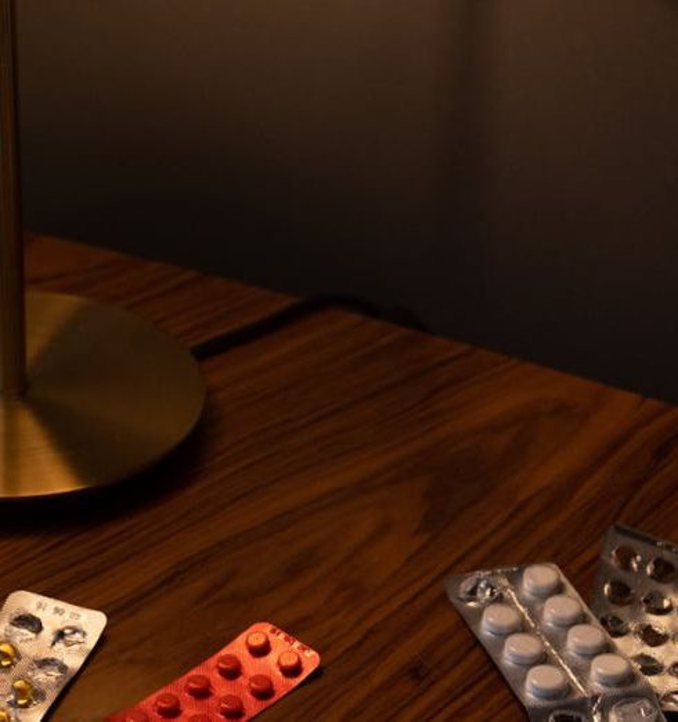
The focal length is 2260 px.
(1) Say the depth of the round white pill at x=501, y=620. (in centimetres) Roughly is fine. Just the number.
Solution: 79
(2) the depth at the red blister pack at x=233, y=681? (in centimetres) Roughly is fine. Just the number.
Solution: 77
